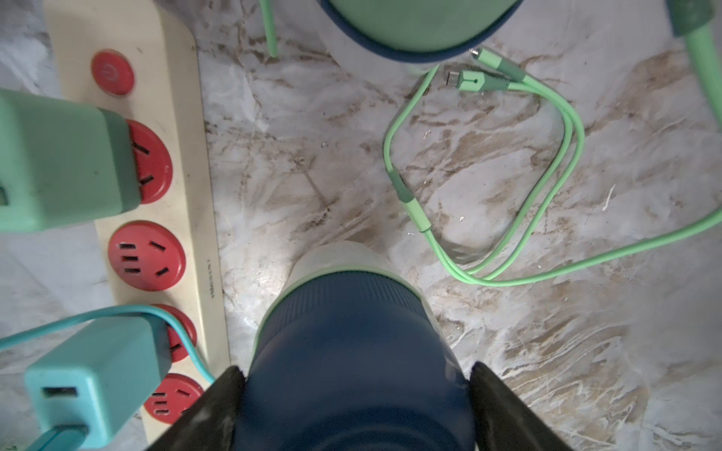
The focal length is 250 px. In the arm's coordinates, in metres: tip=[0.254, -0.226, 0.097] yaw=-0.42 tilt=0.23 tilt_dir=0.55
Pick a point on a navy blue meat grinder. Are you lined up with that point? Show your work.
Navy blue meat grinder: pixel (352, 331)
Spot straight below the gripper: (340, 274)
Offset right in the picture ≈ -0.002 m
Offset up in the picture ≈ 0.027 m, after correcting for the viewing angle (in raw pixels, the point is below the landing spot)
Picture right, in the arm's axes = (cos(yaw), sin(yaw)) = (cos(-0.42), sin(-0.42)) = (0.913, -0.408)
Picture up, in the arm's axes = (-sin(yaw), cos(yaw)) = (0.408, 0.913)
Move = offset right × picture right + offset up × picture up = -0.002 × (0.913, -0.408) + 0.027 × (0.408, 0.913) = (0.009, 0.025) m
Goal = tip + move = (0.254, -0.226) + (0.009, 0.025) = (0.263, -0.201) m
Distance to move = √(0.009² + 0.025²) = 0.027 m
Lined up (within 0.02 m)? 0.027 ≥ 0.02, so no
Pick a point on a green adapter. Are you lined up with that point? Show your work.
Green adapter: pixel (58, 164)
Spot straight below the gripper: (340, 274)
Offset right in the picture ≈ -0.098 m
Offset up in the picture ≈ 0.073 m
Picture right, in the arm's axes = (cos(yaw), sin(yaw)) = (cos(-0.42), sin(-0.42)) = (0.913, -0.408)
Picture up, in the arm's axes = (-sin(yaw), cos(yaw)) = (0.408, 0.913)
Move = offset right × picture right + offset up × picture up = -0.098 × (0.913, -0.408) + 0.073 × (0.408, 0.913) = (-0.060, 0.107) m
Goal = tip + move = (0.254, -0.226) + (-0.060, 0.107) = (0.194, -0.119) m
Distance to move = √((-0.060)² + 0.107²) = 0.123 m
Lined up (within 0.02 m)? 0.123 ≥ 0.02, so no
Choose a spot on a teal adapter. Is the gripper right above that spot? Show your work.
Teal adapter: pixel (94, 375)
Spot straight below the gripper: (340, 274)
Offset right in the picture ≈ -0.100 m
Offset up in the picture ≈ -0.001 m
Picture right, in the arm's axes = (cos(yaw), sin(yaw)) = (cos(-0.42), sin(-0.42)) = (0.913, -0.408)
Picture up, in the arm's axes = (-sin(yaw), cos(yaw)) = (0.408, 0.913)
Move = offset right × picture right + offset up × picture up = -0.100 × (0.913, -0.408) + (-0.001) × (0.408, 0.913) = (-0.092, 0.040) m
Goal = tip + move = (0.254, -0.226) + (-0.092, 0.040) = (0.162, -0.186) m
Distance to move = √((-0.092)² + 0.040²) = 0.100 m
Lined up (within 0.02 m)? 0.100 ≥ 0.02, so no
